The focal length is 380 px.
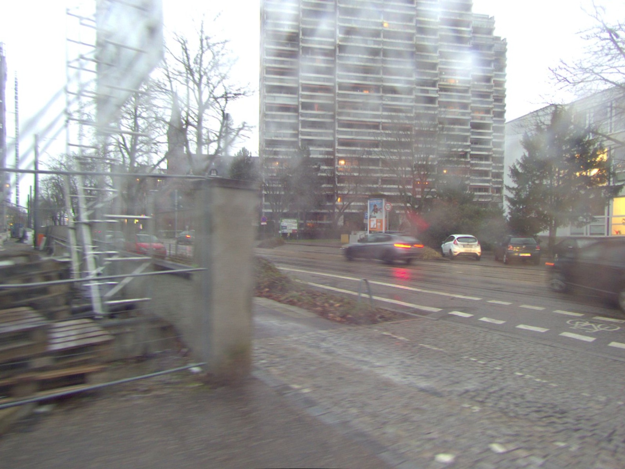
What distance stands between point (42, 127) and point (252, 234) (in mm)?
50967

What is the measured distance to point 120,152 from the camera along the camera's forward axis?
24634 millimetres

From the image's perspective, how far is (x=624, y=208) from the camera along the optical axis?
28080 millimetres

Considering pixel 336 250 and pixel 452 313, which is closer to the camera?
pixel 452 313

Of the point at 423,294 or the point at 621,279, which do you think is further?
the point at 423,294

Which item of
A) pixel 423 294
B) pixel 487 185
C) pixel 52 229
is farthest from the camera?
pixel 487 185

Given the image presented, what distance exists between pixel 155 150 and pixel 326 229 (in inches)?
1251

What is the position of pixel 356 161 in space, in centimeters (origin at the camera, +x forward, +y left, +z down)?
(5224, -600, -944)

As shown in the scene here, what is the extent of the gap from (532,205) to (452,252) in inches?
290

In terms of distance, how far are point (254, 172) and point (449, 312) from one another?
34.8 m

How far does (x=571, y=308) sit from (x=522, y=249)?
12647 millimetres

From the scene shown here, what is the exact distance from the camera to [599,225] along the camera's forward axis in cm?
2984

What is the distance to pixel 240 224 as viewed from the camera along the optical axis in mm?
68073

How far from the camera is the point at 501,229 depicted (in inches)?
1062

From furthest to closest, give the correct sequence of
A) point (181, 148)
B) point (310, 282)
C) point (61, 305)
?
point (181, 148) → point (310, 282) → point (61, 305)

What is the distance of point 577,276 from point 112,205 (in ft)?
34.5

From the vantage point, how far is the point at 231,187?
64.0 meters

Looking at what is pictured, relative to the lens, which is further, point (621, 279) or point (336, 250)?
point (336, 250)

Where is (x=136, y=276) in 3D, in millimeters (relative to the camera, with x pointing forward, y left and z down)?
(6298, 2913, 661)

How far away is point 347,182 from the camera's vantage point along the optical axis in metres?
50.7

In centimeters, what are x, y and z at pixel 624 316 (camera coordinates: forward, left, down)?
(759, -604, 153)

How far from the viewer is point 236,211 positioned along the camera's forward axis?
193 feet

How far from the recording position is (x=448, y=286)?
11.3m
